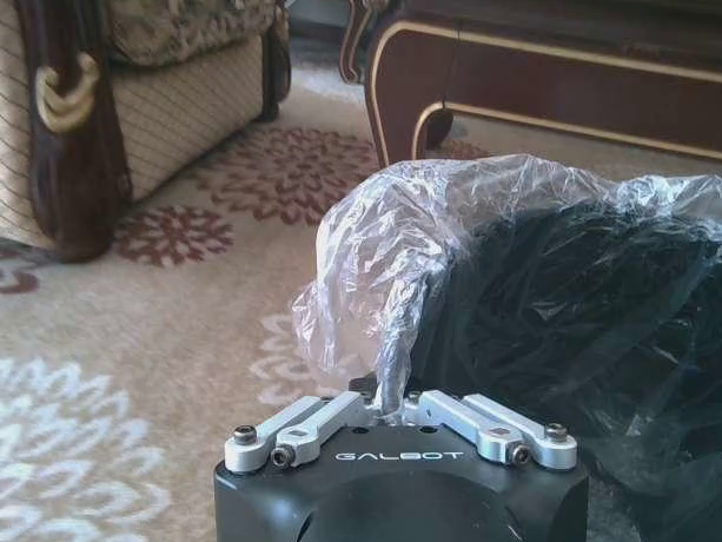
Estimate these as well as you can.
pixel <14, 448> depth (from camera) (m)	0.489
depth of pixel <332, 17> (m)	2.369
Distance (pixel <332, 17>, pixel <430, 12>) (m)	2.025
3D distance between pixel <84, 151> and pixel <485, 19> (m)	0.588
